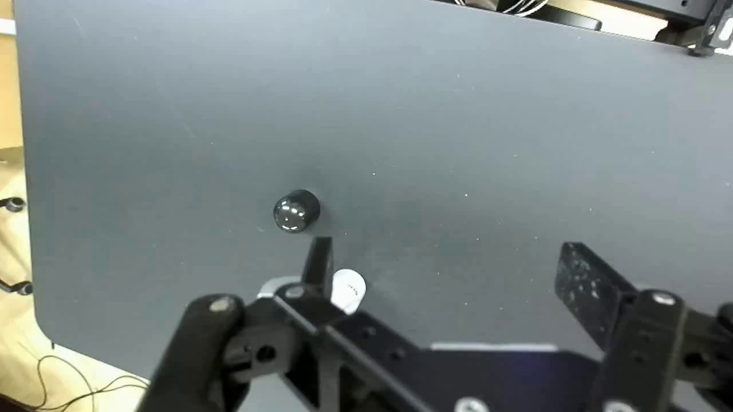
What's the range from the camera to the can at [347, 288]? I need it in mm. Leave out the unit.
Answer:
556
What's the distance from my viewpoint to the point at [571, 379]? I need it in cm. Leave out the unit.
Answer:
8.7
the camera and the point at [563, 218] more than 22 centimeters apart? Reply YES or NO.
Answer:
YES
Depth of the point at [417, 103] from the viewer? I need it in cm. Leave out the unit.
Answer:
51.5
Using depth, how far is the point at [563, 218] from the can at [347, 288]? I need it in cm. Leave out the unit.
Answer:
28.5
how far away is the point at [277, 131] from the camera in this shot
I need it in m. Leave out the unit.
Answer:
0.568
